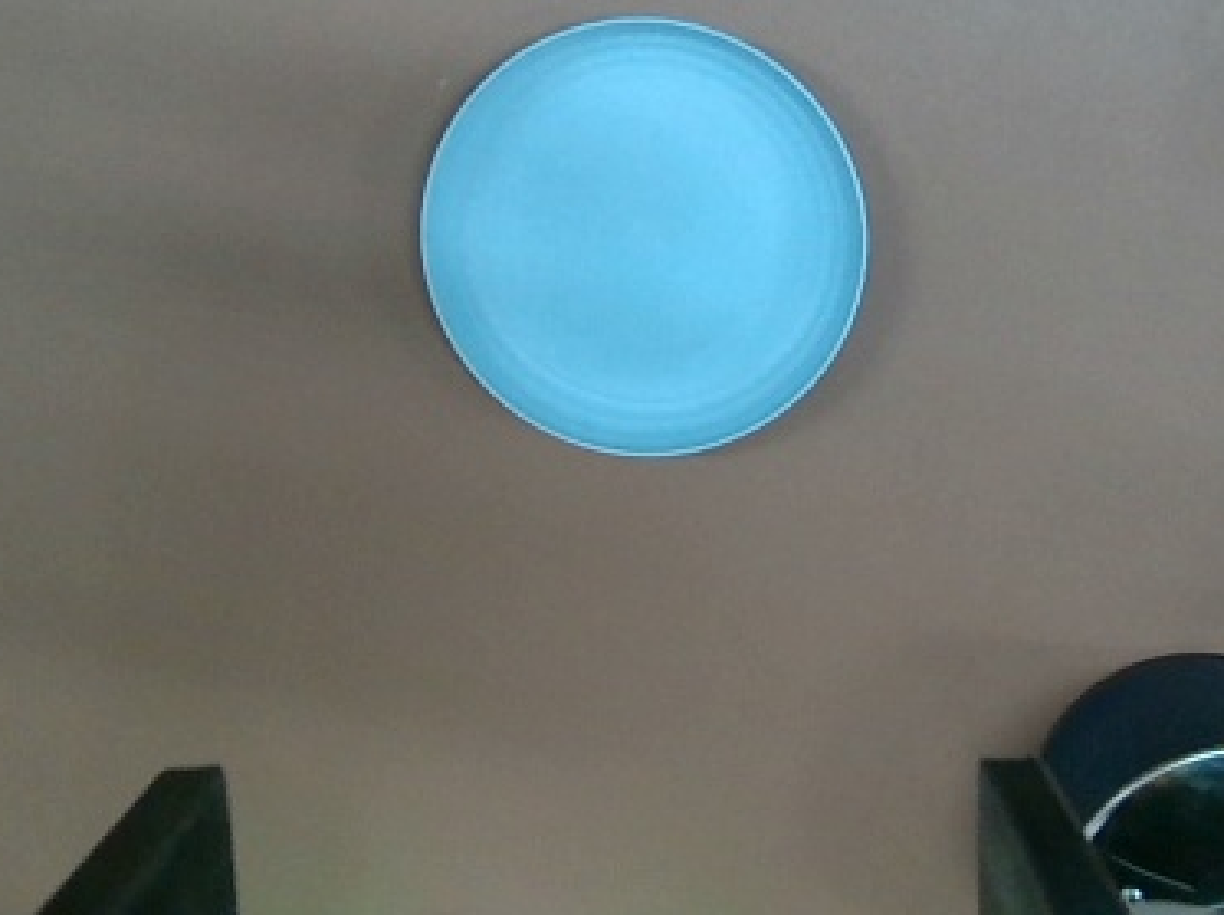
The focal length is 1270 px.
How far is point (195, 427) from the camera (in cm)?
63.1
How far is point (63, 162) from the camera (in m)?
0.601
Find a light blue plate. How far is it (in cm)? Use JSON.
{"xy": [644, 221], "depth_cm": 58.8}
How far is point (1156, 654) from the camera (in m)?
0.634
